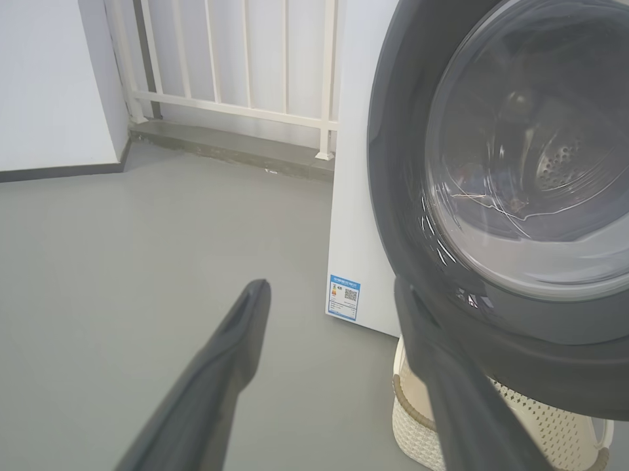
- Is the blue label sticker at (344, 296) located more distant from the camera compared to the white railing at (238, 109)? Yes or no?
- No
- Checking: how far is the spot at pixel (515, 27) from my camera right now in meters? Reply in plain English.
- 0.376 meters from the camera.
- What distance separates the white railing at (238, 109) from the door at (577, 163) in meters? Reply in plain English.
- Close to 1.449 meters.
